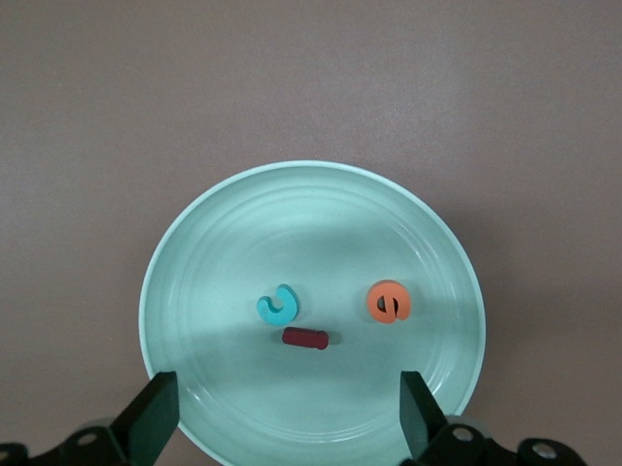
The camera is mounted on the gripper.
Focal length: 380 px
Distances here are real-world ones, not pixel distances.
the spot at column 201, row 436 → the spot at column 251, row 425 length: 31 mm
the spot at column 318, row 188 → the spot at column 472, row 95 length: 103 mm
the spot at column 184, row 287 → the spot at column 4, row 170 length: 140 mm
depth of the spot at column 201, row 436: 229 mm
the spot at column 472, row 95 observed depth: 214 mm
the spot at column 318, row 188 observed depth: 218 mm
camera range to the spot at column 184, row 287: 232 mm
